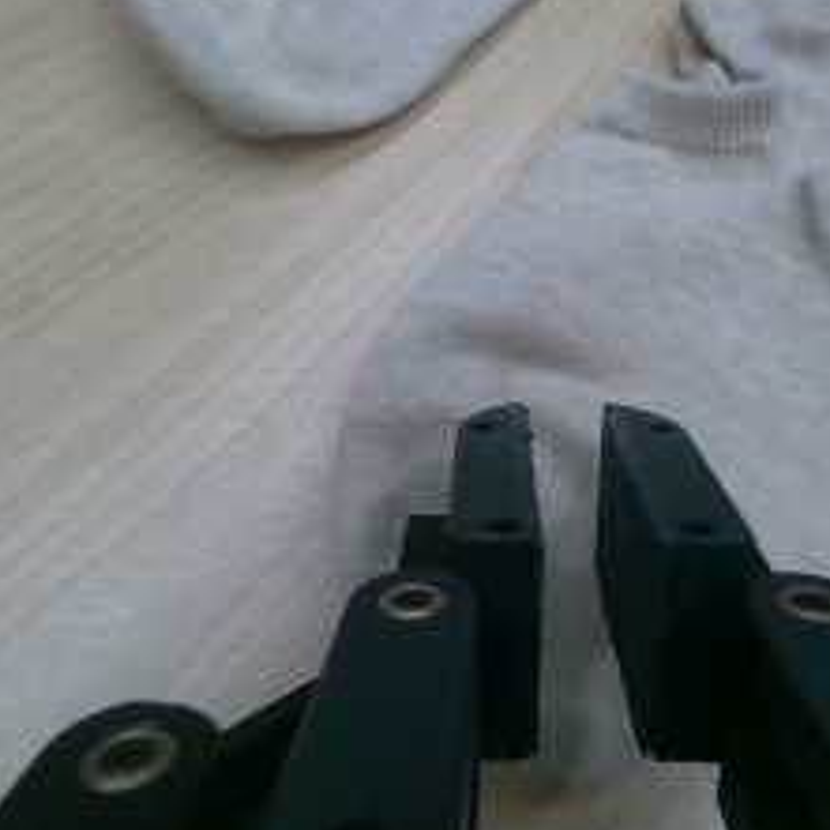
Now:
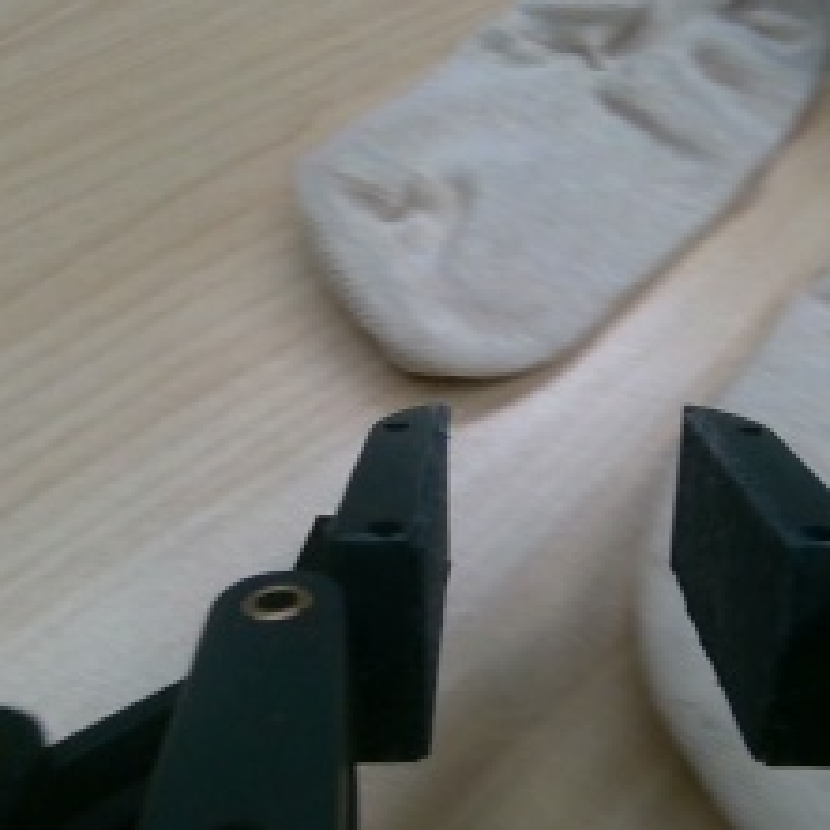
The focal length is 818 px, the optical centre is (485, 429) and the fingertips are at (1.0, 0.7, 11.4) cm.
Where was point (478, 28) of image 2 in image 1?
out of view
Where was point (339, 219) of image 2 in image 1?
[164, 0]
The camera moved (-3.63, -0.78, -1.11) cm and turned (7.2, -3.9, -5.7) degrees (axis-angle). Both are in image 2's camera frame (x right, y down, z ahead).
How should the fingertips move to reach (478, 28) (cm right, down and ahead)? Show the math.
Match in image 1: out of view, so can't triangulate
Depth ≈ 22.4 cm
Right of the camera = (x − centre x) × depth / focal length = (478 − 485) × 22.4 / 818 = -0.2 cm
Down from the camera = (y − centre y) × depth / focal length = (28 − 429) × 22.4 / 818 = -11.0 cm
From the fingertips = (right, down, depth) − fingertips = (-0.2, -11.0, 22.4) − (1.0, 0.7, 11.4) = (-1.2, -11.7, 11.0) cm
Between the fingers? no
